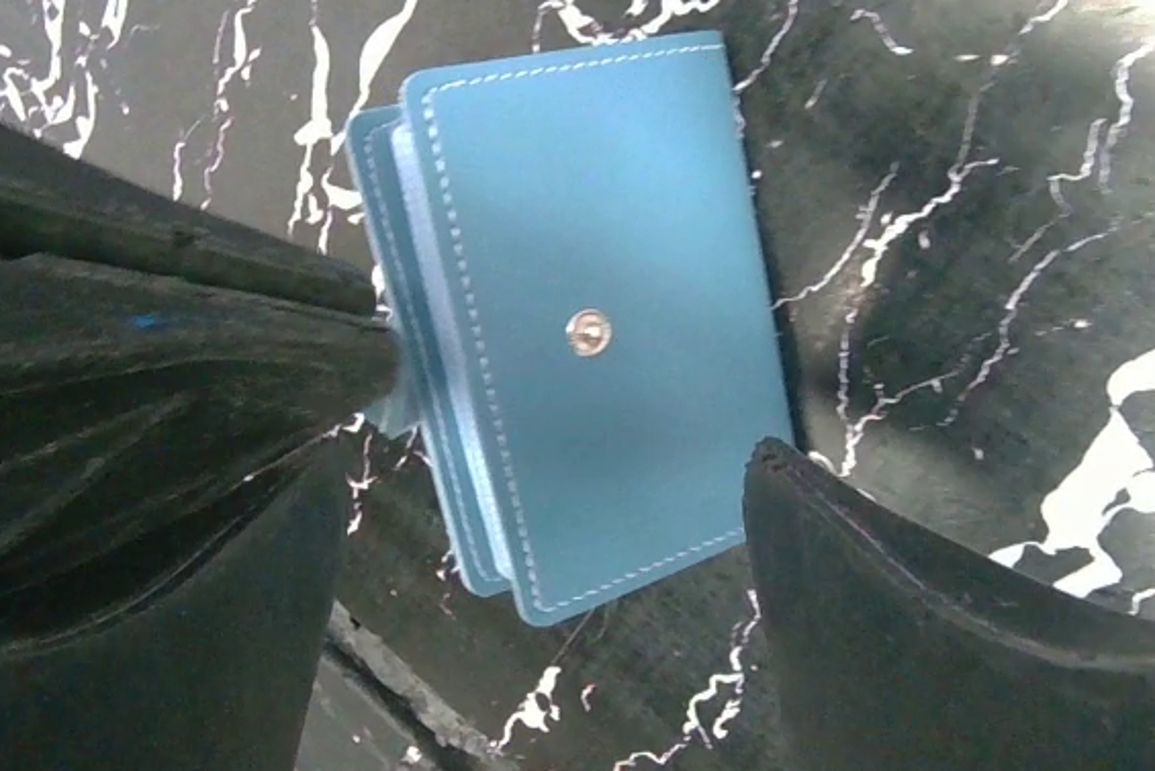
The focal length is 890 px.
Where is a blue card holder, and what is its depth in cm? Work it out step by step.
Pixel: (548, 170)
Endpoints: (520, 58), (613, 599)
Span in pixels = sqrt((613 - 520)**2 + (599 - 58)**2) = 549 px
True span ~ 10.4 cm
Depth = focal length * true span / span in pixels = 890 * 10.4 / 549 = 16.9 cm
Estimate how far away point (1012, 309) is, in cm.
17.5
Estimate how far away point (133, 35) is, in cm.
27.4
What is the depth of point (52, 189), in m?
0.092
